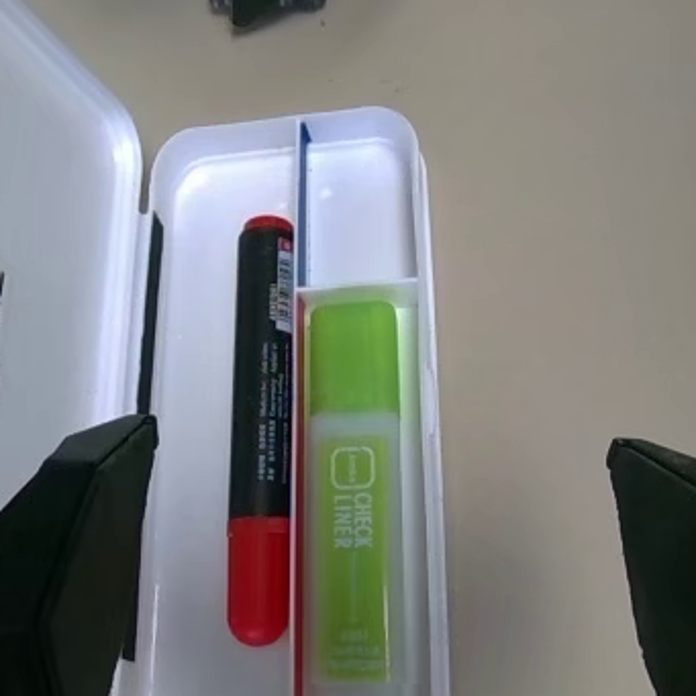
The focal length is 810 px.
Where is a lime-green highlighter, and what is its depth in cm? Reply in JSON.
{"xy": [354, 396], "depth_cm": 22.3}
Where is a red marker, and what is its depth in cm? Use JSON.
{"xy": [262, 339], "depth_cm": 23.0}
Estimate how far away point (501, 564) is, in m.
0.215
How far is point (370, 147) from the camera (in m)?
0.257
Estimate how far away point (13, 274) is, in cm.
20.8
